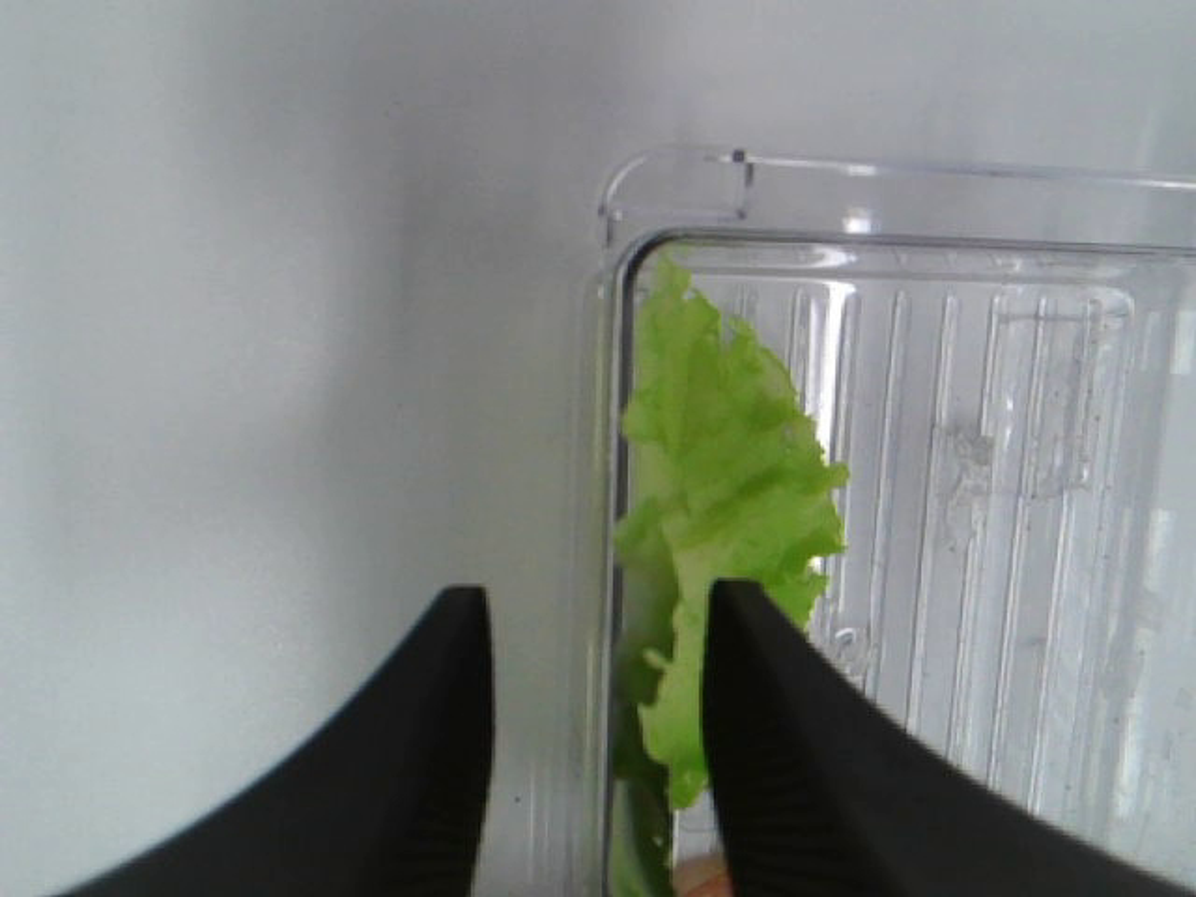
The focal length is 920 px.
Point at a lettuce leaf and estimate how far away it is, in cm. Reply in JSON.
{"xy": [733, 484], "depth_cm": 17.7}
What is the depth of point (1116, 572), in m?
0.210
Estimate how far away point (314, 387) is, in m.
0.165
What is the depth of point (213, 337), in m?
0.160
